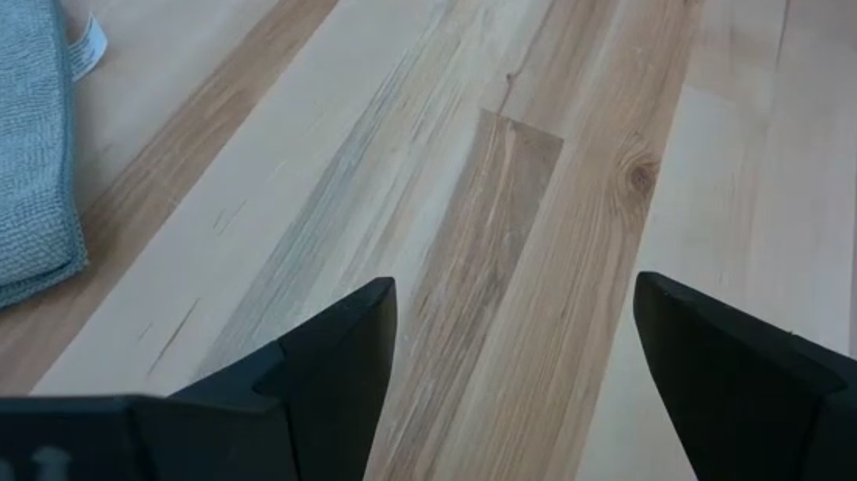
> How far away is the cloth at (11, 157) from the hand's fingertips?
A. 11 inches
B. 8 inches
B.
